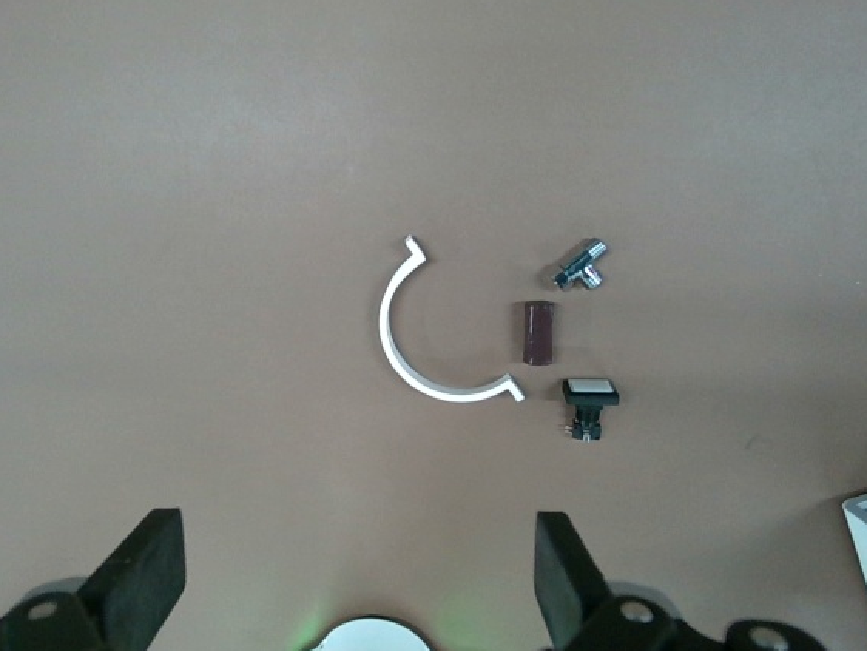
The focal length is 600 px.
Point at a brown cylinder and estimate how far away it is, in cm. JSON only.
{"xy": [537, 321], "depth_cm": 58.5}
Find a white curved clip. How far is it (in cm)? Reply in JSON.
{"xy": [438, 391], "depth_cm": 61.3}
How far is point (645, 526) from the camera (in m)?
0.643
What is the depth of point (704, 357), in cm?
60.0
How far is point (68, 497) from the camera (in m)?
0.702
